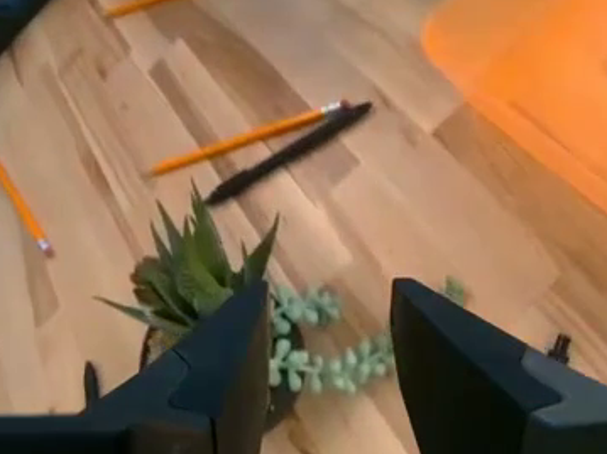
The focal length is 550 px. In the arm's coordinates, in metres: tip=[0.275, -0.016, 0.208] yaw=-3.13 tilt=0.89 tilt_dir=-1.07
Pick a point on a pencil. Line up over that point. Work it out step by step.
Pencil: at (239, 140)
Going straight down, the gripper lands at: (518, 385)
Offset right in the picture ≈ -0.173 m
Offset up in the picture ≈ 0.186 m
Picture right, in the arm's axes = (cos(yaw), sin(yaw)) = (cos(-3.13), sin(-3.13)) = (-1.000, -0.012)
Picture up, in the arm's axes = (-sin(yaw), cos(yaw)) = (0.012, -1.000)
Move = offset right × picture right + offset up × picture up = -0.173 × (-1.000, -0.012) + 0.186 × (0.012, -1.000) = (0.175, -0.184) m
New position = tip + move = (0.275, -0.016) + (0.175, -0.184) = (0.450, -0.200) m
Length of the move = √(0.175² + (-0.184)²) = 0.254 m
Lined up before the move (within 0.02 m)? 0.254 ≥ 0.02, so no
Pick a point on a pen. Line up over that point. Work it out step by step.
Pen: at (291, 152)
Going straight down, the gripper lands at: (518, 385)
Offset right in the picture ≈ -0.128 m
Offset up in the picture ≈ 0.165 m
Picture right, in the arm's axes = (cos(yaw), sin(yaw)) = (cos(-3.13), sin(-3.13)) = (-1.000, -0.012)
Picture up, in the arm's axes = (-sin(yaw), cos(yaw)) = (0.012, -1.000)
Move = offset right × picture right + offset up × picture up = -0.128 × (-1.000, -0.012) + 0.165 × (0.012, -1.000) = (0.130, -0.163) m
New position = tip + move = (0.275, -0.016) + (0.130, -0.163) = (0.405, -0.179) m
Length of the move = √(0.130² + (-0.163)²) = 0.208 m
Lined up before the move (within 0.02 m)? 0.208 ≥ 0.02, so no
